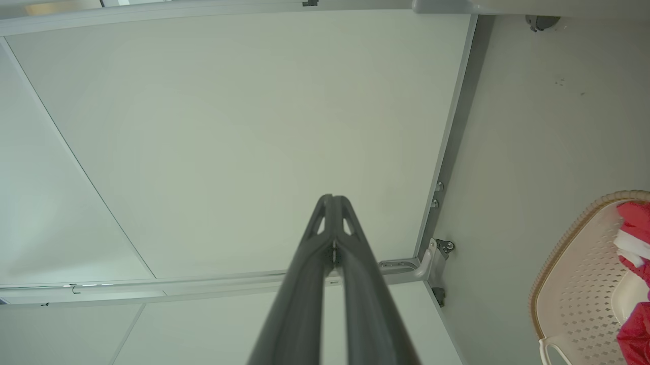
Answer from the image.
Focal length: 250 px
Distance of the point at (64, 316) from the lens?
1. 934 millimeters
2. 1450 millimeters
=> 1. 934 millimeters
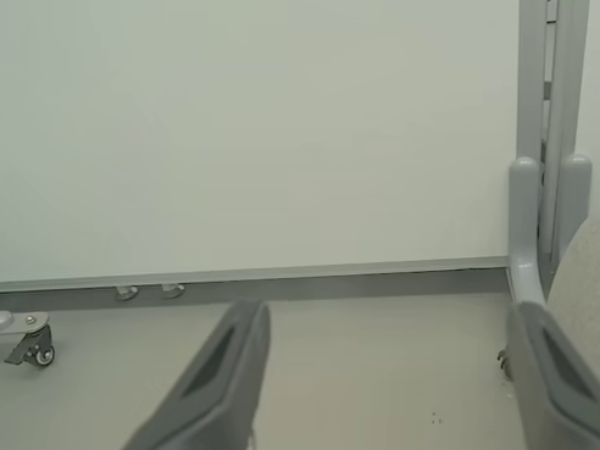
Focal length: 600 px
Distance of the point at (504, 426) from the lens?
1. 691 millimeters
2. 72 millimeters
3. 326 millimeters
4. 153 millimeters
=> 1. 691 millimeters
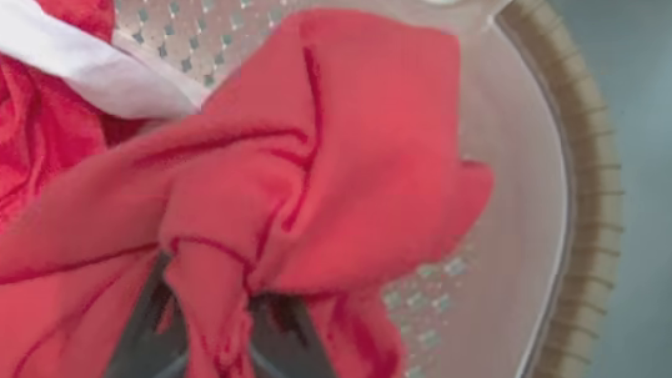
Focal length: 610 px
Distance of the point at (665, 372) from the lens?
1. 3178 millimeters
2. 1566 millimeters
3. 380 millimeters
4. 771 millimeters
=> 3. 380 millimeters
